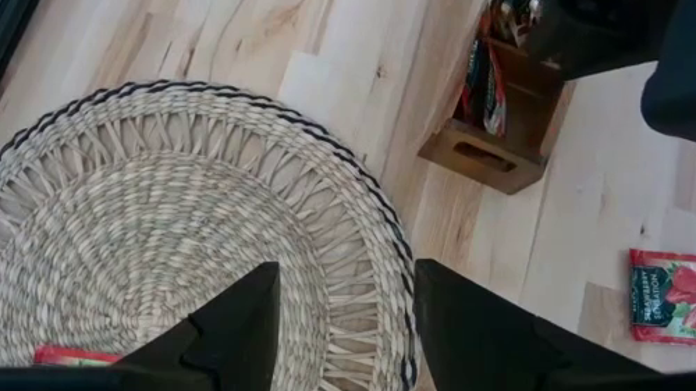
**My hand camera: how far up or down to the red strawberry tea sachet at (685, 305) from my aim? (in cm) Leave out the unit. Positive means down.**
11.7

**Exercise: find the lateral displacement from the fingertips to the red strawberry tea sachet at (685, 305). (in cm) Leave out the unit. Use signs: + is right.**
25.1

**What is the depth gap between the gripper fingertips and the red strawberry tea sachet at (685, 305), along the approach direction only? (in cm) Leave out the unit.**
17.2

